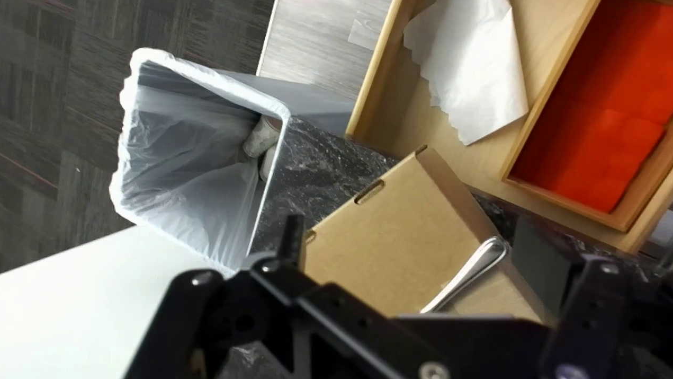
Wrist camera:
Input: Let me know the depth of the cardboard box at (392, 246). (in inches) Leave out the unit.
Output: 15.1
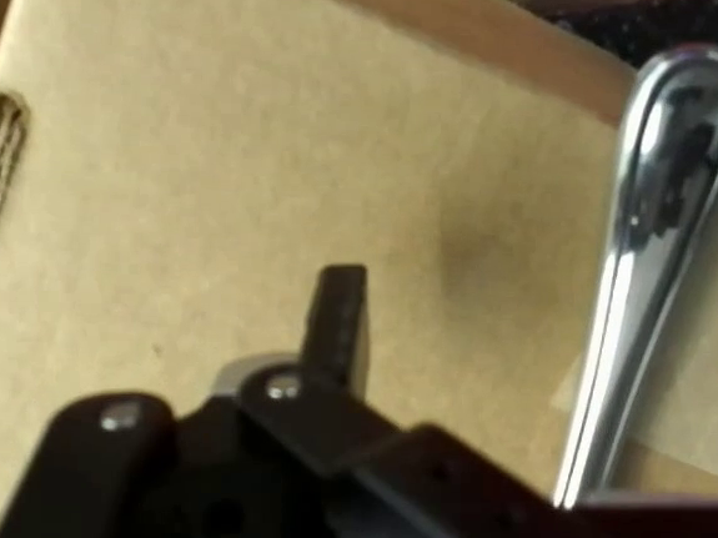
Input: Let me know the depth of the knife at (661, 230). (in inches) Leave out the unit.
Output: 6.2
